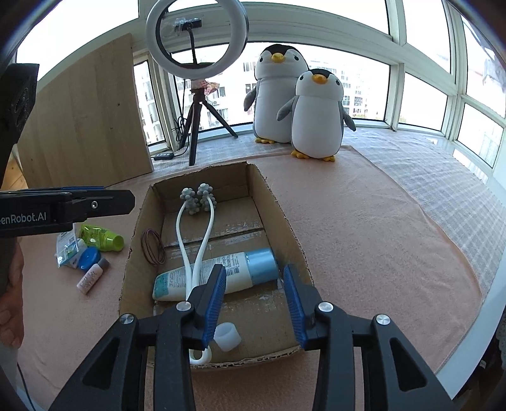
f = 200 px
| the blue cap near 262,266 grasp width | 2.9 cm |
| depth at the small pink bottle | 22.0 cm |
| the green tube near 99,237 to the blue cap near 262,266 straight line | 29.3 cm |
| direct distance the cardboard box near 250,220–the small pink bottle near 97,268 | 25.3 cm |
